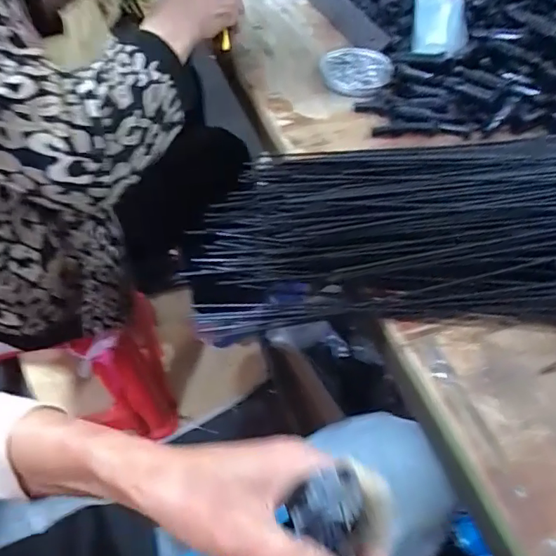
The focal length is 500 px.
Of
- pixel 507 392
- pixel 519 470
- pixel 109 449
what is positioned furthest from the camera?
pixel 507 392

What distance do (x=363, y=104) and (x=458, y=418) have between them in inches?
15.55

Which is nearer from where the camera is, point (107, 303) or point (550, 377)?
point (550, 377)

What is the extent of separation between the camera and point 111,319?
75.7cm

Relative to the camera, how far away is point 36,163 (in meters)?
0.432

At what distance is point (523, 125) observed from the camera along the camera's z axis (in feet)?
1.921

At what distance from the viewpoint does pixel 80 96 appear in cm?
43.3

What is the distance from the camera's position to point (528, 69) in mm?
604

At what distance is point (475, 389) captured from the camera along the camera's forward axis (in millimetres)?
382

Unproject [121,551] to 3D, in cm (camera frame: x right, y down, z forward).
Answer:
(-12.6, 22.0, 39.1)

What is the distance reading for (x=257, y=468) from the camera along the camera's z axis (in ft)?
0.806

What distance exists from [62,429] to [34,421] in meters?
0.026

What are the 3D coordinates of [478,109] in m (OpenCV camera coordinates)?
(0.231, -0.193, 0.581)

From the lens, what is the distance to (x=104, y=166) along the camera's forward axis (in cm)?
44.7

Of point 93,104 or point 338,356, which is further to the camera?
point 338,356

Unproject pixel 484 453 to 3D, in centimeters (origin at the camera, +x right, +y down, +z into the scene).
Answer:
(14.9, 12.7, 35.1)

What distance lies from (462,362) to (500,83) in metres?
0.367

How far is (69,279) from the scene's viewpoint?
680 mm

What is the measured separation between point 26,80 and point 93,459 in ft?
1.021

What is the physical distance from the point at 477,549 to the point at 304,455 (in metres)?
0.843

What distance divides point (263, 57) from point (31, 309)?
44.4cm

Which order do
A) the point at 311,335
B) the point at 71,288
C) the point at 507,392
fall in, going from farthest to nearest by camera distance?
the point at 311,335, the point at 71,288, the point at 507,392

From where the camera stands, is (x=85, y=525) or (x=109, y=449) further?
(x=85, y=525)
